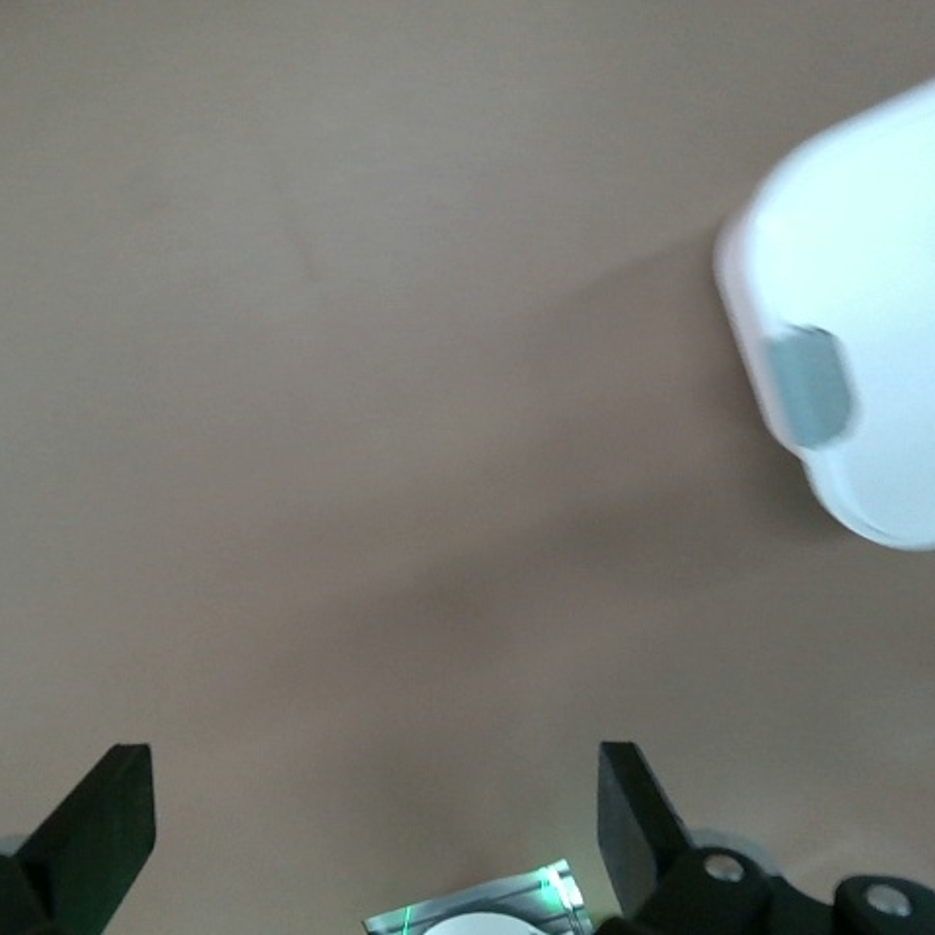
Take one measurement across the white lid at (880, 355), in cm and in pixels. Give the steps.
Actual size ≈ 23.1 cm
Edge pixels: (880, 108), (880, 540)
Apparent size = 540 − 108 = 432 px
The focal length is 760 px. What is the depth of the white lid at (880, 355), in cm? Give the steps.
Depth = focal length × actual size / apparent size = 760 × 23.1 / 432 = 40.6 cm
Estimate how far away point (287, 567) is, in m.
0.596
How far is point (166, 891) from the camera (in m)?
0.680
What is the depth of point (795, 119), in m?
0.504
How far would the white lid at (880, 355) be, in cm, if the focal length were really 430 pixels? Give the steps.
Depth = focal length × actual size / apparent size = 430 × 23.1 / 432 = 23.0 cm
